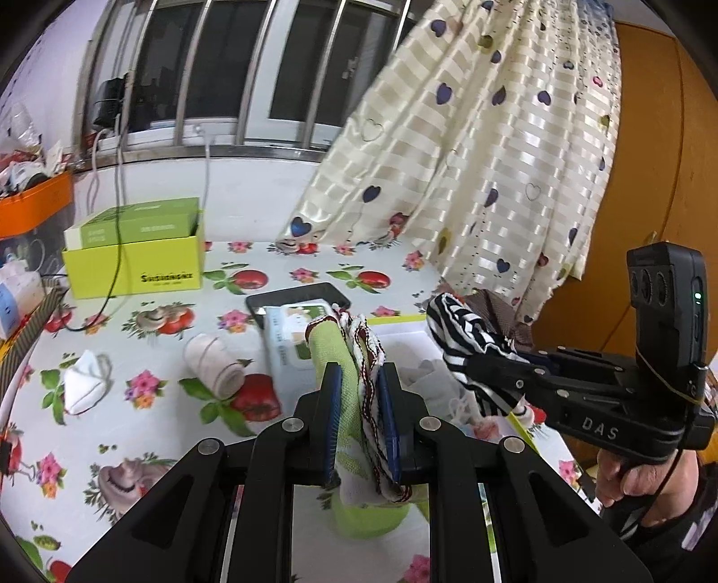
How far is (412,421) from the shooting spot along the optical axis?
0.080 m

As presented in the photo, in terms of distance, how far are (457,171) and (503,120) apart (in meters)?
0.186

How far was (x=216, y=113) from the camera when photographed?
0.483 metres

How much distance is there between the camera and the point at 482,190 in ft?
1.882

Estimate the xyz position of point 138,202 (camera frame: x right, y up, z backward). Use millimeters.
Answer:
(-470, 213, -427)

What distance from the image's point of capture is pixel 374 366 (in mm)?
118

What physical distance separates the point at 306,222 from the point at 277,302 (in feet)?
0.776

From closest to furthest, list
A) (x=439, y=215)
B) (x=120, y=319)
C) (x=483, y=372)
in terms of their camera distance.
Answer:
(x=483, y=372) < (x=120, y=319) < (x=439, y=215)

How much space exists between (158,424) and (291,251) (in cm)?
45.1

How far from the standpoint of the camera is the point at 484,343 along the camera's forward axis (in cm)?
15.9

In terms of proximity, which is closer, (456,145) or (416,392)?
(416,392)

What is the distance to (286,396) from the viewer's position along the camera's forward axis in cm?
23.6

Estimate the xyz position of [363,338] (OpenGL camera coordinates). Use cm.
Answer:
(0.3, -1.8, -13.3)

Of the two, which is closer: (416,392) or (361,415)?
(361,415)

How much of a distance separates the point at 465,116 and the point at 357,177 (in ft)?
0.937

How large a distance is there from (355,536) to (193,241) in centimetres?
42.1

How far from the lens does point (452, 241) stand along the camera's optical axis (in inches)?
26.37

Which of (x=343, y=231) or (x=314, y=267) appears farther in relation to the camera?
(x=343, y=231)

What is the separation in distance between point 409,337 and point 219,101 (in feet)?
2.186

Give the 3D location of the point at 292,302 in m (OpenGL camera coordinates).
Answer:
(-0.100, -0.001, -0.424)

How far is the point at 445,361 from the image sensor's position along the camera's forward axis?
0.171 meters

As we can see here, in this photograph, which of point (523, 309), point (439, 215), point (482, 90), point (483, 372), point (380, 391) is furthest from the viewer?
point (523, 309)

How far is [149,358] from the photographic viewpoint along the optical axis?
0.890ft
